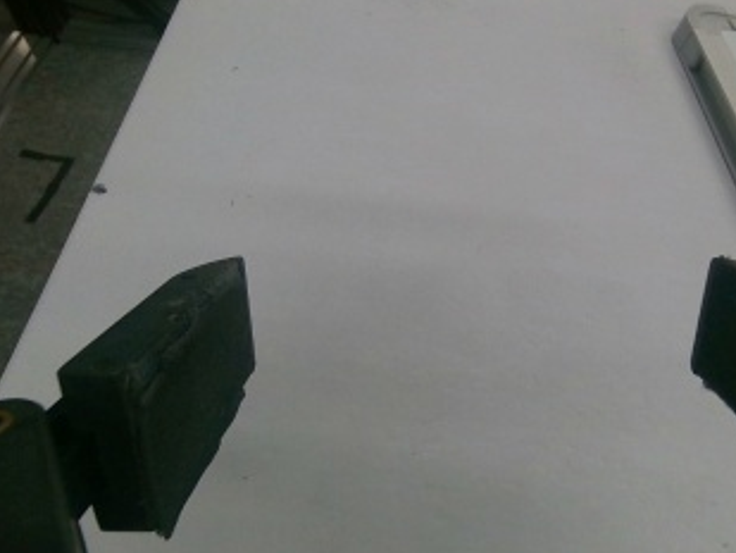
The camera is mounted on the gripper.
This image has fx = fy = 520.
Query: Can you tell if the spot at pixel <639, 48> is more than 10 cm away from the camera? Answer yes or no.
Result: yes
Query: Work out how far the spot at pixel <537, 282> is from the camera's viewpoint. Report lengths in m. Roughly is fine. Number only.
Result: 0.16
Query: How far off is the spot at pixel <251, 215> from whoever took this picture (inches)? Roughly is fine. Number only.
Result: 7
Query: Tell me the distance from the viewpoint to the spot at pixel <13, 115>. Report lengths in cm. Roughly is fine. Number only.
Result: 114
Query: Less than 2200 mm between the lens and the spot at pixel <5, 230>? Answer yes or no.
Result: yes
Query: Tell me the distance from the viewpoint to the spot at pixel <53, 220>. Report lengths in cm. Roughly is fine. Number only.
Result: 100
